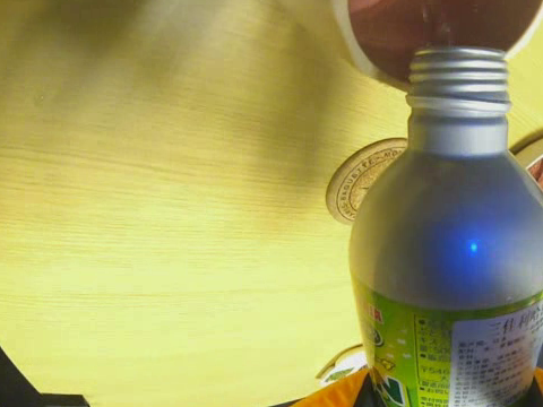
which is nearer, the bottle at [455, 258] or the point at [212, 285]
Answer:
bottle at [455, 258]
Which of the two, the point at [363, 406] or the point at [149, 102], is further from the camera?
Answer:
point at [149, 102]
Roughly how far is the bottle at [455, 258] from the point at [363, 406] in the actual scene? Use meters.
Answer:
0.076
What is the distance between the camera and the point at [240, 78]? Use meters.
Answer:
0.231
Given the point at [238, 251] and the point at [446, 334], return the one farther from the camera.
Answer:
point at [238, 251]
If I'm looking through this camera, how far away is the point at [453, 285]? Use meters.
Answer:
0.072
